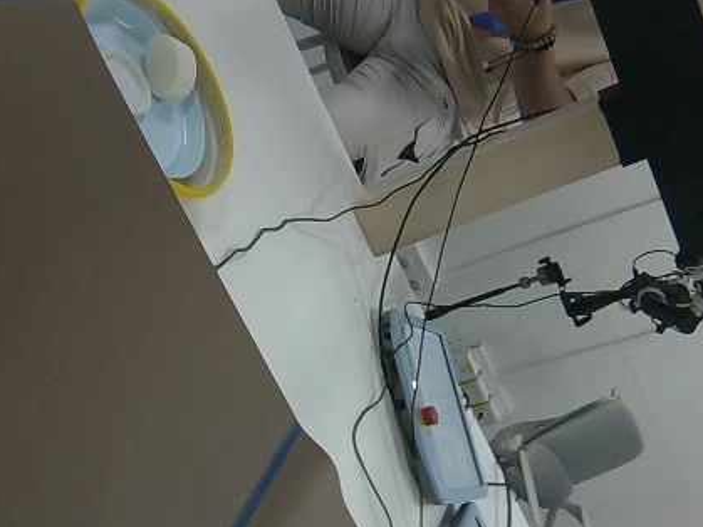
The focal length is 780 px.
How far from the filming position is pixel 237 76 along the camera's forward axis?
1.046 metres

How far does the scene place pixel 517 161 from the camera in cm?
117.2

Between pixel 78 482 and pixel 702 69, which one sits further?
pixel 702 69

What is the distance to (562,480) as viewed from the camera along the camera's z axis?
2339mm

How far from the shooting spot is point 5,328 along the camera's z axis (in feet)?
1.442

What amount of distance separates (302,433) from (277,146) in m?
0.512

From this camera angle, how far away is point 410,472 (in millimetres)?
1104

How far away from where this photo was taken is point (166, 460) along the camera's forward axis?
0.519 metres

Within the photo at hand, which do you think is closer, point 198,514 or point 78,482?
point 78,482

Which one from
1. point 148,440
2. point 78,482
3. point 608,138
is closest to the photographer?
point 78,482

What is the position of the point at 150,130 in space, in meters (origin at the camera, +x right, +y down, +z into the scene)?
(-0.197, -0.130, 0.763)

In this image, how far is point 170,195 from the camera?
629 millimetres

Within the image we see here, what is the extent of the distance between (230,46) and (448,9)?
614mm

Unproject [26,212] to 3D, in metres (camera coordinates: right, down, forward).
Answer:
(-0.205, -0.032, 0.486)

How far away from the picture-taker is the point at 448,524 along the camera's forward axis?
115.3 centimetres

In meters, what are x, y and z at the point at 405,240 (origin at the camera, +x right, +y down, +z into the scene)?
(0.085, -0.035, 1.252)

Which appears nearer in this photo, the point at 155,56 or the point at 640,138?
the point at 155,56

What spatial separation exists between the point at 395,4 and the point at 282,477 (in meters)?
1.131

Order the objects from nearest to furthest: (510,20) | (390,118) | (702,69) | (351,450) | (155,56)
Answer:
1. (155,56)
2. (351,450)
3. (702,69)
4. (510,20)
5. (390,118)

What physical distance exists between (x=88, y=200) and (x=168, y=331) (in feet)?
0.360

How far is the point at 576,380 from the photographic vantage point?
2686mm

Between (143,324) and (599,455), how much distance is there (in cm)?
201.9

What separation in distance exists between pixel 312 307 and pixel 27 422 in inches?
23.69
